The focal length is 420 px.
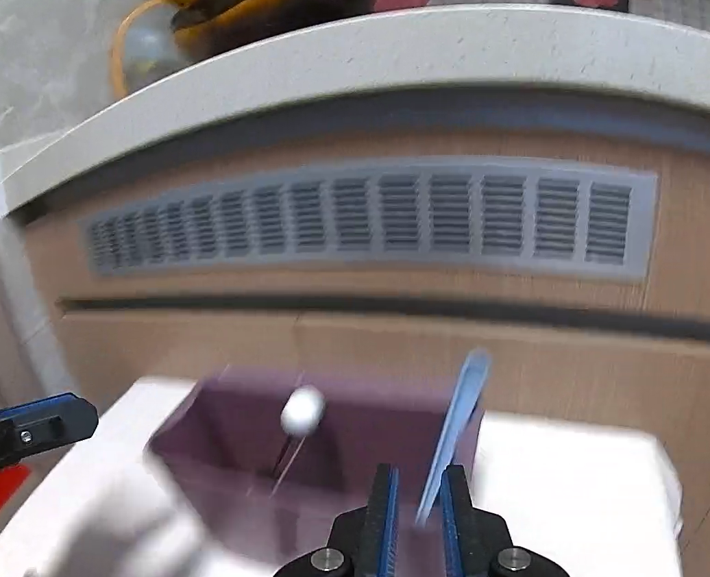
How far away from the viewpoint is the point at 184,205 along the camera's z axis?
38.3 centimetres

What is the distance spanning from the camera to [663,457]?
0.914 ft

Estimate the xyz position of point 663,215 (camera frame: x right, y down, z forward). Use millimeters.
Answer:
(211, -63, 238)

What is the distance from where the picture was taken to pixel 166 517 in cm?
29.1

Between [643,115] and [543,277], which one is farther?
[543,277]

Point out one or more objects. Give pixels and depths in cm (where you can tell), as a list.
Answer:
- pan [256,0]
- white-tipped utensil [302,412]: 22.0 cm
- blue utensil [455,425]
- white countertop [421,48]: 24.0 cm
- grey vent [373,226]: 32.6 cm

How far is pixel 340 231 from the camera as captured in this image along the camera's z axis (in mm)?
337

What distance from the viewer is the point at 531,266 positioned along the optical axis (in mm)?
290

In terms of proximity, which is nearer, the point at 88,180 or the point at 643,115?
the point at 643,115

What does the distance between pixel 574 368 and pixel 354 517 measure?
0.908 ft

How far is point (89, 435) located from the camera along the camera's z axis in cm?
16.1

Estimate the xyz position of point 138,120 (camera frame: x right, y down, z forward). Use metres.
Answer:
(-0.205, -0.164, 0.337)

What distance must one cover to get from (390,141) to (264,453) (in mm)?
240

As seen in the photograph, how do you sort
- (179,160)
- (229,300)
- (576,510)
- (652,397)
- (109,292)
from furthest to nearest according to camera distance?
(109,292)
(229,300)
(179,160)
(652,397)
(576,510)

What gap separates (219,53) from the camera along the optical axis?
0.517m

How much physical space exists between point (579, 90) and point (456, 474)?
25.7cm

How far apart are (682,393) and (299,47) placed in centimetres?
40.7

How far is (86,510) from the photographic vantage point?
0.302 metres
